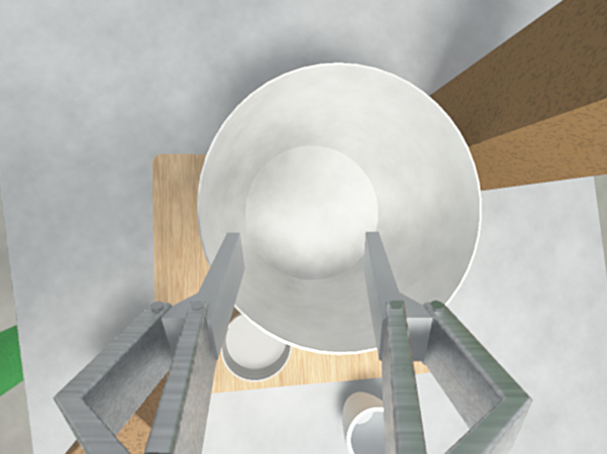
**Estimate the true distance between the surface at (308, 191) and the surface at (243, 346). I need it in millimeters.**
approx. 179 millimeters

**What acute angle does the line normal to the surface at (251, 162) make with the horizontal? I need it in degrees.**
approx. 20°

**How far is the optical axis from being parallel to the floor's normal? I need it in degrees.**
approx. 8°

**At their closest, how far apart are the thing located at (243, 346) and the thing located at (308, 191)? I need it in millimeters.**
approx. 24 millimeters

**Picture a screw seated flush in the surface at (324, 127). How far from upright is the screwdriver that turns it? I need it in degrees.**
approx. 72°

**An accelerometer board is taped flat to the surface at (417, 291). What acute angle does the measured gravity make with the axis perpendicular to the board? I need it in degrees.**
approx. 87°

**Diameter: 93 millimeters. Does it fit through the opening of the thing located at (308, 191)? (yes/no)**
yes

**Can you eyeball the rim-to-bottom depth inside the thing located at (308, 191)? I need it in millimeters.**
approx. 153 millimeters

